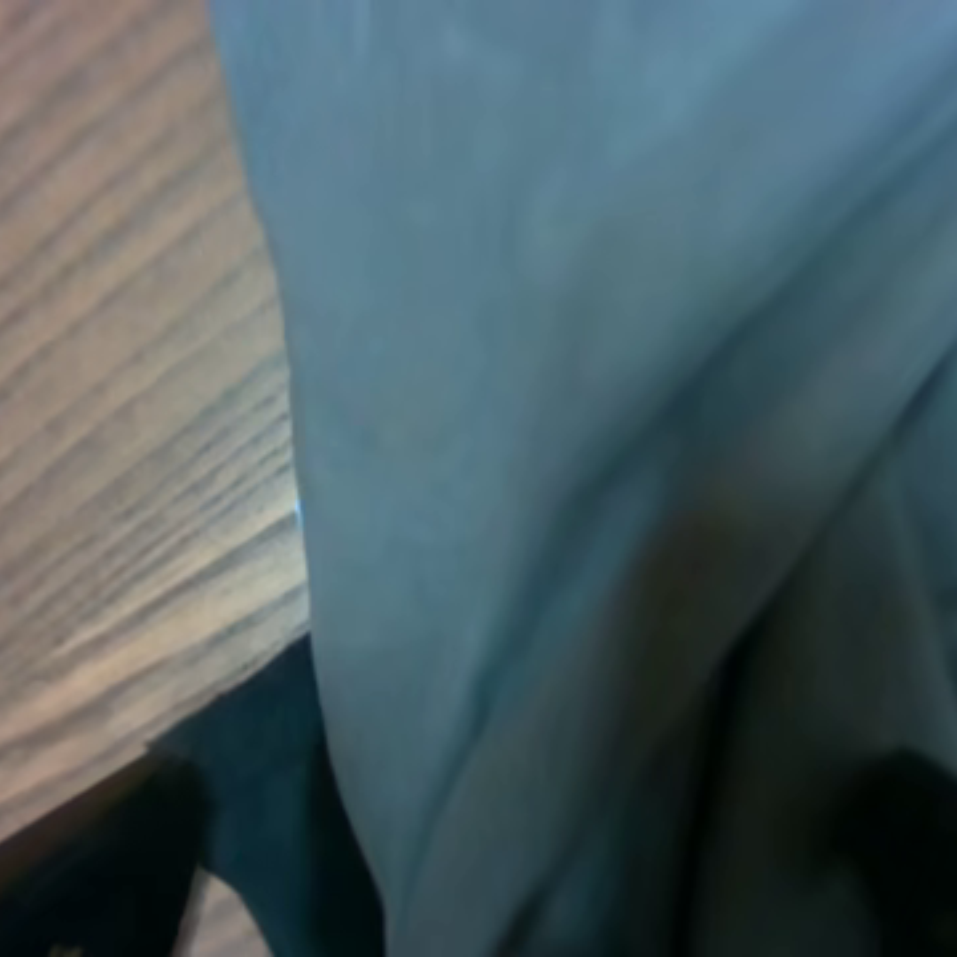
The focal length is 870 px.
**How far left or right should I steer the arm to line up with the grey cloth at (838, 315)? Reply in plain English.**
Estimate: 4.9 centimeters to the right.

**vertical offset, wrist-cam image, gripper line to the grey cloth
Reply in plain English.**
A correction of 3.7 centimeters up.

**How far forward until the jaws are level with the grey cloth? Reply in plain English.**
That'd be 6.4 centimeters.

